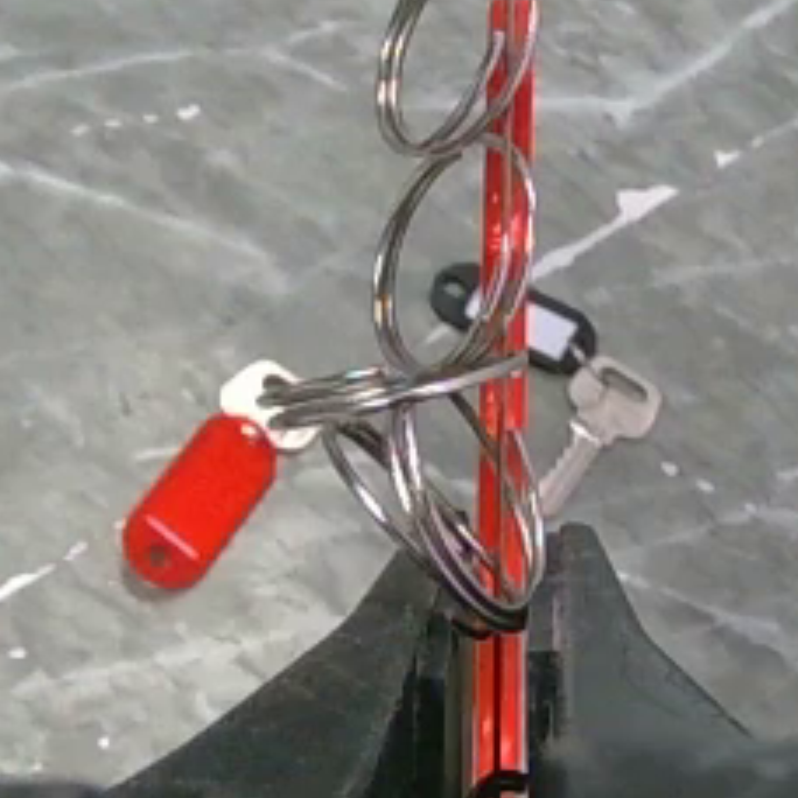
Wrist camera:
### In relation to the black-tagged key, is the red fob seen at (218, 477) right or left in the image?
left

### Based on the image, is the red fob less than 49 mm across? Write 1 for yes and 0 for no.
1

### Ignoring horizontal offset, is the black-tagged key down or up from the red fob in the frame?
up

